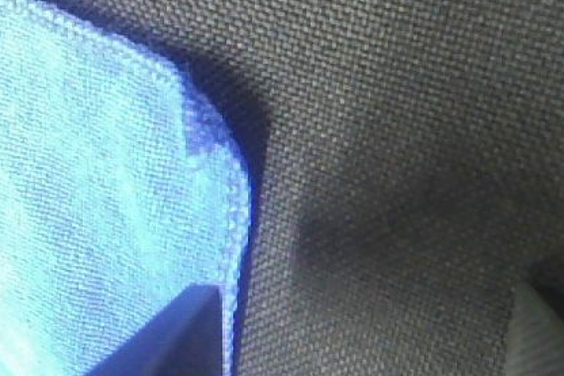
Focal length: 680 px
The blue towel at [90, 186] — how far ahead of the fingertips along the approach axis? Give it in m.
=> About 0.032 meters, forward only.
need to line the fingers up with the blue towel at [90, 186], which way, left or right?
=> Hmm, left.
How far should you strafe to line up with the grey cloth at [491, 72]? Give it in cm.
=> 1.9 centimeters to the right.
